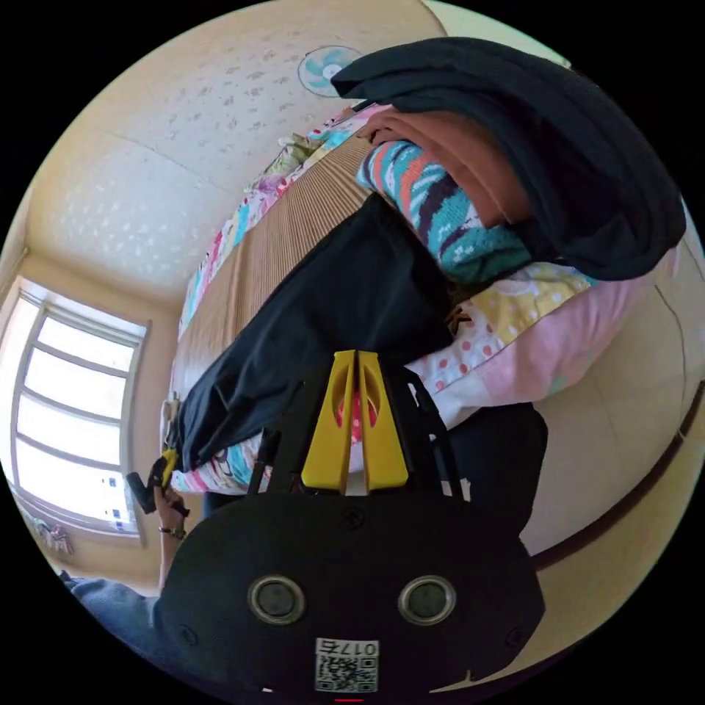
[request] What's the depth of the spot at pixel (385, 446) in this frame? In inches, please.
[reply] 2.7 inches
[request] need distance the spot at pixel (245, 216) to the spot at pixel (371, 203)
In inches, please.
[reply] 49.4 inches
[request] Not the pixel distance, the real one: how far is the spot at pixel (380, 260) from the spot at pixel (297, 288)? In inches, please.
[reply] 6.4 inches
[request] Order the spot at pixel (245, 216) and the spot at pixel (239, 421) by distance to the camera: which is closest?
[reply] the spot at pixel (239, 421)
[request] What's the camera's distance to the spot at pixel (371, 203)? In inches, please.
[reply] 12.3 inches
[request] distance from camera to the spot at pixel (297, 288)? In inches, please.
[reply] 14.2 inches
